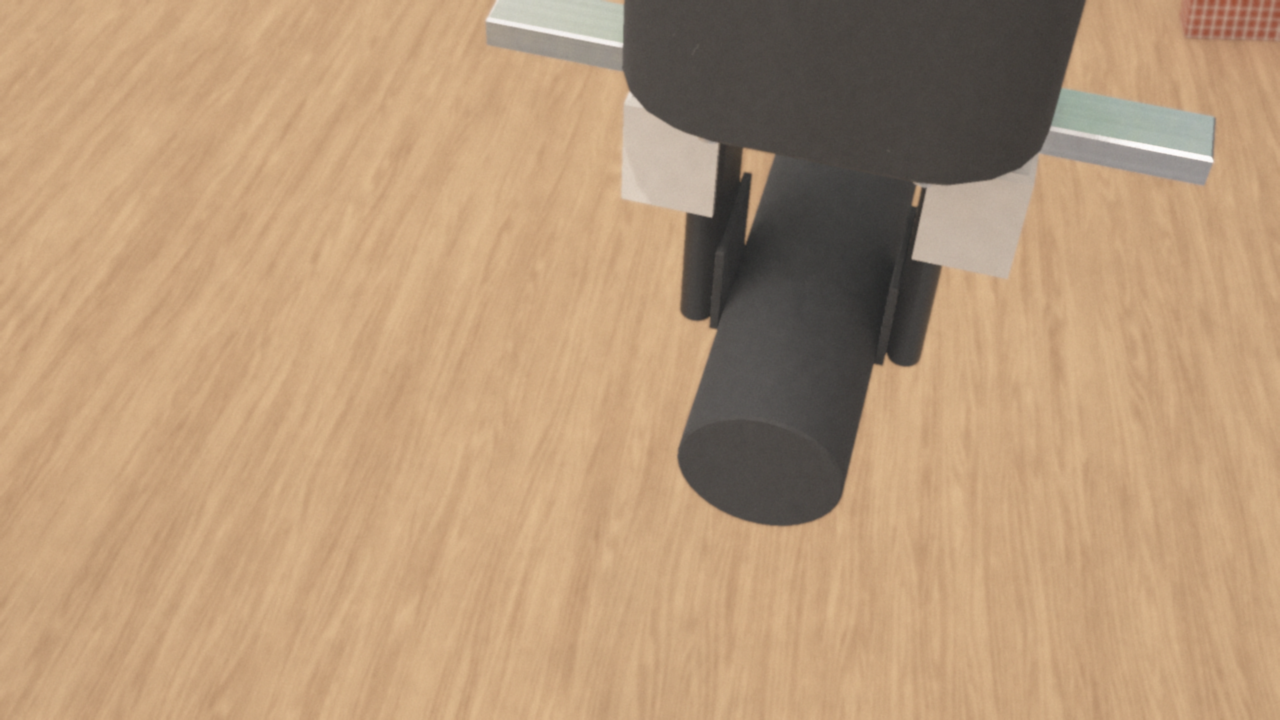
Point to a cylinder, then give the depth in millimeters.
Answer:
(796, 345), 285 millimeters

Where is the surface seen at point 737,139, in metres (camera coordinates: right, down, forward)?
(0.015, -0.033, 0.249)

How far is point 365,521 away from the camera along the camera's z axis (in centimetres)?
188.7

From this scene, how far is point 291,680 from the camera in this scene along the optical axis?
1696 mm

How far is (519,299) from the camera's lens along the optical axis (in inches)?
88.03

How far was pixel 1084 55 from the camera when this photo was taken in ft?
9.030

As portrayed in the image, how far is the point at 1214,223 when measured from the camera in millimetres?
2325

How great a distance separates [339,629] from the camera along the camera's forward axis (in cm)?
175.2

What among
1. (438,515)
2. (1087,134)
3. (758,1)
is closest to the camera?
(758,1)

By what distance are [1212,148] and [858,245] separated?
69 millimetres

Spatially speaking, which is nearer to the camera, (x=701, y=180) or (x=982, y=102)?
(x=982, y=102)

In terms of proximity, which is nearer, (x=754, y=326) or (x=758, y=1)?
(x=758, y=1)

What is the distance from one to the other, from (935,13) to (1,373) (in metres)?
2.111

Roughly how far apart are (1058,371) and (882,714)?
620 millimetres

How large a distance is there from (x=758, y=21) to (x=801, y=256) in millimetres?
75

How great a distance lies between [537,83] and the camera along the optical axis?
274.3 centimetres

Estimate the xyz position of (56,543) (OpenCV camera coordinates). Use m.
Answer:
(-0.667, 0.210, 1.876)

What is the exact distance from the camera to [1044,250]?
2.286 meters
